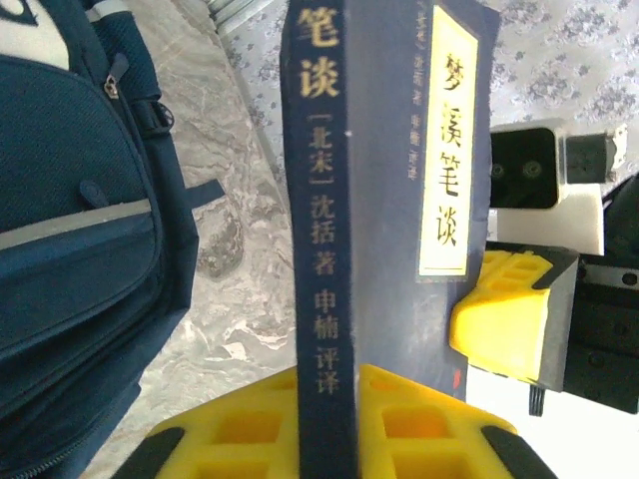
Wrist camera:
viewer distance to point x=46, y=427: 7.5 inches
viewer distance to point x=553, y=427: 21.2 inches
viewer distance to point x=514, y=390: 22.8 inches
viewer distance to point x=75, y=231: 9.2 inches
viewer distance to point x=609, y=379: 6.7 inches
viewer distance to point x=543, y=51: 21.2 inches
